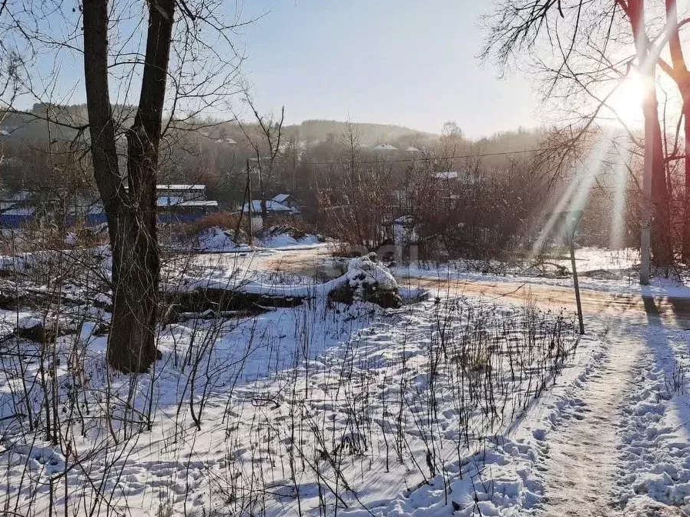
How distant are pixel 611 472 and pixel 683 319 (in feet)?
21.5

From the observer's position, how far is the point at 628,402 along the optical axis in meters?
5.00

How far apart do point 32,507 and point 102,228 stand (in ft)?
14.8

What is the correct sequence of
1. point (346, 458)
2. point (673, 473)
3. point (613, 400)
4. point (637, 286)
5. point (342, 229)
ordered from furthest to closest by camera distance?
point (342, 229) > point (637, 286) > point (613, 400) > point (346, 458) > point (673, 473)

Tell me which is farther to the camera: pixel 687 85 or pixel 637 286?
pixel 687 85

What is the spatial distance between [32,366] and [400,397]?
4582 mm

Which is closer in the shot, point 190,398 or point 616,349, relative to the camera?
point 190,398

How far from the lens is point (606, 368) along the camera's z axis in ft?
20.3

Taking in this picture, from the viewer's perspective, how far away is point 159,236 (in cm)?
663

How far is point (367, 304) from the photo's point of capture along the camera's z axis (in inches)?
418

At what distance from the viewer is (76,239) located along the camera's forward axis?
518cm

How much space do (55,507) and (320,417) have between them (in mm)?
2364

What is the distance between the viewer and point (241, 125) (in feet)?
21.9

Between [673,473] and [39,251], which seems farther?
[39,251]

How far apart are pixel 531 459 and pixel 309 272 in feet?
41.4

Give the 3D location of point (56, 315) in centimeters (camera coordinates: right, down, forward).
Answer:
(-217, 43, 387)

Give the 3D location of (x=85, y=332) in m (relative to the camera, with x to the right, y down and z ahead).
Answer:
(-4.06, 1.17, 8.05)

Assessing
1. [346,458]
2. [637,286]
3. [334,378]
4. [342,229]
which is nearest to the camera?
[346,458]

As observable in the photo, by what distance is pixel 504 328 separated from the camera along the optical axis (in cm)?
852

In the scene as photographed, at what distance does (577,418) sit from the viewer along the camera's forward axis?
4.72m

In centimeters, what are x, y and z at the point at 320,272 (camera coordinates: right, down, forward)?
(-74, 44, 1567)

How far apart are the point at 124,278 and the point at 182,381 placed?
165cm

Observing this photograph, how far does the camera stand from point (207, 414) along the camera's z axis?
532cm
